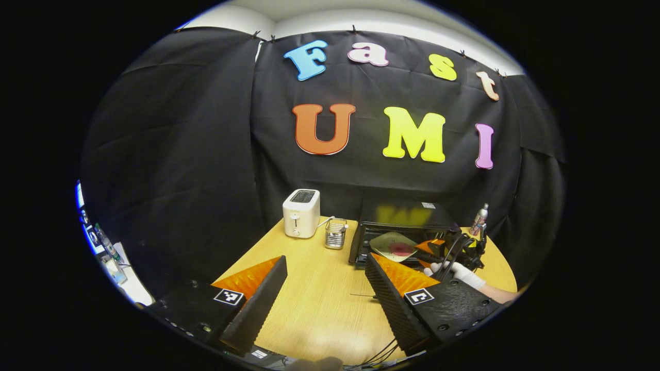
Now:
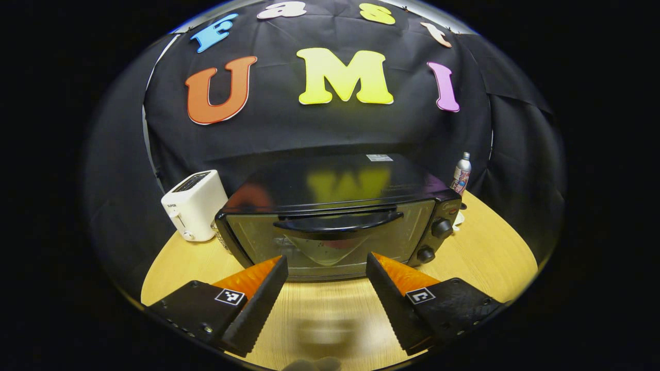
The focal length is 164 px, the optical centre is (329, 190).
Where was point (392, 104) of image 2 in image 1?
[443, 163]
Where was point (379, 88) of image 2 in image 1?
[437, 149]
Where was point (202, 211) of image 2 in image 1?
[312, 219]
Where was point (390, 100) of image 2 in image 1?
[442, 159]
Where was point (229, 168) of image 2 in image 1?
[323, 190]
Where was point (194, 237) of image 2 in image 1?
[299, 234]
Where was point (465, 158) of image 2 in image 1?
[484, 208]
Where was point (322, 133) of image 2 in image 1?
[394, 178]
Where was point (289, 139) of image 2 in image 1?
[372, 179]
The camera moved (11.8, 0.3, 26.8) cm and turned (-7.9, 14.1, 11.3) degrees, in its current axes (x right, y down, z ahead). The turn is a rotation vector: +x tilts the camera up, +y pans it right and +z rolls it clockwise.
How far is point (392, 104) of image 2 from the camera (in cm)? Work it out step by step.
Same point in image 1: (443, 163)
Lens distortion: too large to triangulate
Depth ≈ 48.4 cm
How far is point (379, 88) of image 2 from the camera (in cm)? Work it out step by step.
Same point in image 1: (437, 149)
Lens distortion: too large to triangulate
Depth ≈ 45.4 cm
